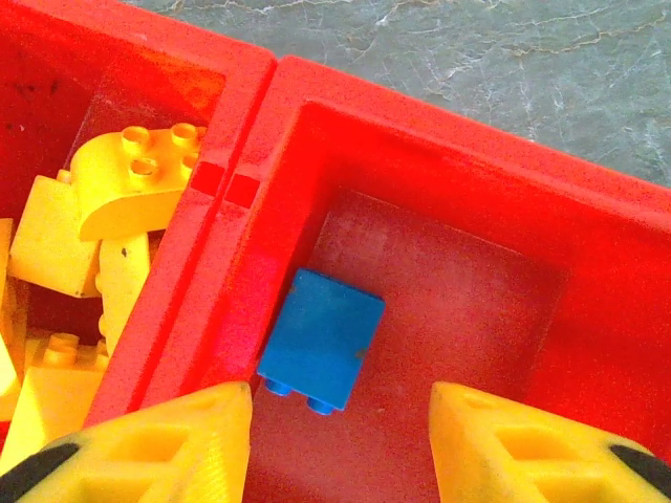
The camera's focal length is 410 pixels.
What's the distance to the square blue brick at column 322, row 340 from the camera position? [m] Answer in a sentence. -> The photo places the square blue brick at column 322, row 340 at a depth of 0.135 m.
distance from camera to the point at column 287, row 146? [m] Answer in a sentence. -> The point at column 287, row 146 lies at roughly 0.097 m from the camera.
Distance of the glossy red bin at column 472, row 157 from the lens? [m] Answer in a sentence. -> Measured from the camera, the glossy red bin at column 472, row 157 is 0.092 m away.
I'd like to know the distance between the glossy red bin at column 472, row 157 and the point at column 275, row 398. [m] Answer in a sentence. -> The 3D distance between the glossy red bin at column 472, row 157 and the point at column 275, row 398 comes to 0.124 m.
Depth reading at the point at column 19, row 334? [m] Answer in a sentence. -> From the lens, the point at column 19, row 334 is about 0.140 m away.
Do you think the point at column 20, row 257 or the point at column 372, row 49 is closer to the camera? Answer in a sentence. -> In this photo, of the point at column 20, row 257 and the point at column 372, row 49, the one closer to the camera is the point at column 20, row 257.
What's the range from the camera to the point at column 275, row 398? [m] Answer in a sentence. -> As far as I can tell, the point at column 275, row 398 is 0.167 m from the camera.
